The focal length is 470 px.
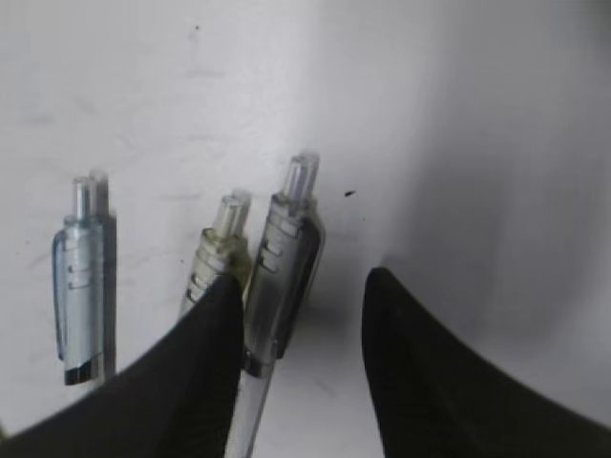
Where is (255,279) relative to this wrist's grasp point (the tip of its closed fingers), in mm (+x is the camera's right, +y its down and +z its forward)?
(-13, -7, 5)

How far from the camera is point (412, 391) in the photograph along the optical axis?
0.257ft

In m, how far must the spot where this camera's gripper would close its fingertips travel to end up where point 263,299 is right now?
0.012

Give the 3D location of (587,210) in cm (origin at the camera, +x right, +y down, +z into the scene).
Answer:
(6.8, 0.0, 11.4)

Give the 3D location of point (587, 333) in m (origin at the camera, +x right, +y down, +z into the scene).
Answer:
(0.073, 0.032, 0.123)

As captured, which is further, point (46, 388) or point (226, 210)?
point (46, 388)

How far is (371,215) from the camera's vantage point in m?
0.119

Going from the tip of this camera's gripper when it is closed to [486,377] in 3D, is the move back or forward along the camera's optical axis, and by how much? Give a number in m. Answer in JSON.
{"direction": "back", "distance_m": 0.047}

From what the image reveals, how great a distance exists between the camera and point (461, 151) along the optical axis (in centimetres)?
11.3

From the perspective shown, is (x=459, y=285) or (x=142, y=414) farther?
(x=459, y=285)

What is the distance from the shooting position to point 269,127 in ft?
0.379

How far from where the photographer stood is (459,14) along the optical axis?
10.5 centimetres

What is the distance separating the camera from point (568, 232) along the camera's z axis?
116 millimetres

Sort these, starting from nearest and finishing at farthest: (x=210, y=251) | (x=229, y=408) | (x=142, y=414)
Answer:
(x=142, y=414) < (x=229, y=408) < (x=210, y=251)

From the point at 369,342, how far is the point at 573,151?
0.065 metres

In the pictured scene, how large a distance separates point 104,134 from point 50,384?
8.0 centimetres

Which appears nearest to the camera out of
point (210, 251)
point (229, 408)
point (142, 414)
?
point (142, 414)

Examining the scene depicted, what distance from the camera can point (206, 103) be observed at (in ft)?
0.379

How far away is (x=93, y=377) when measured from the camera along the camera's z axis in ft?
0.453

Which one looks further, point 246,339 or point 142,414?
point 246,339

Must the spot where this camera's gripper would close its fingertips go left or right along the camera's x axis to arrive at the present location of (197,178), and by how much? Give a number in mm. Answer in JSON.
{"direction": "left", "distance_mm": 27}

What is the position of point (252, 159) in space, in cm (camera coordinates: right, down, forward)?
(-1.4, -1.3, 11.8)

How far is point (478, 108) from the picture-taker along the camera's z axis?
11.0 cm

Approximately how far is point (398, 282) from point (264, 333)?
0.041m

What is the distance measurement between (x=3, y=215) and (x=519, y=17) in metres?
0.139

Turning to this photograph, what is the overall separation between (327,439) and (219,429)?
0.184ft
